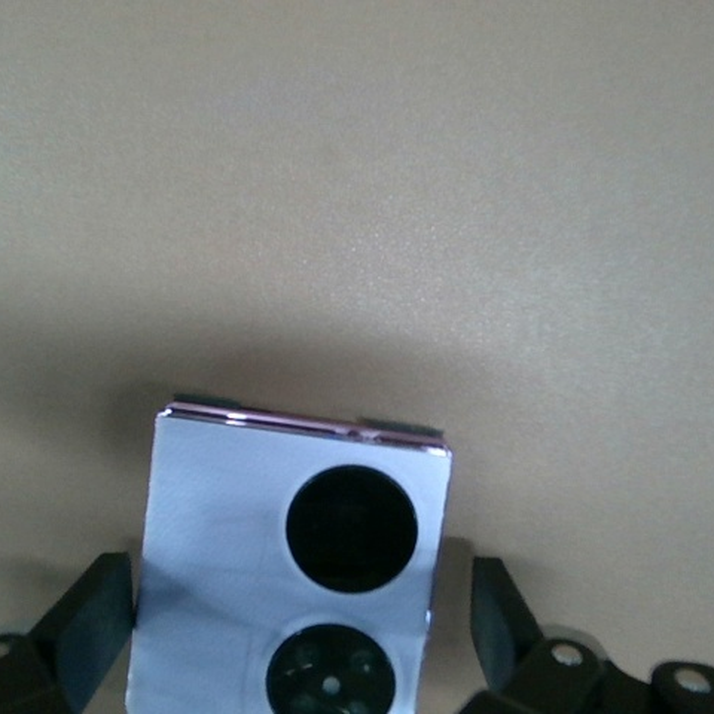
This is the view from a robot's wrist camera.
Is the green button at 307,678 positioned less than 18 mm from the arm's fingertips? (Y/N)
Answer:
There isn't a green button in this view.
Locate a lavender-white phone and estimate the distance from the camera (millimetres).
Answer:
225,507, 141 mm
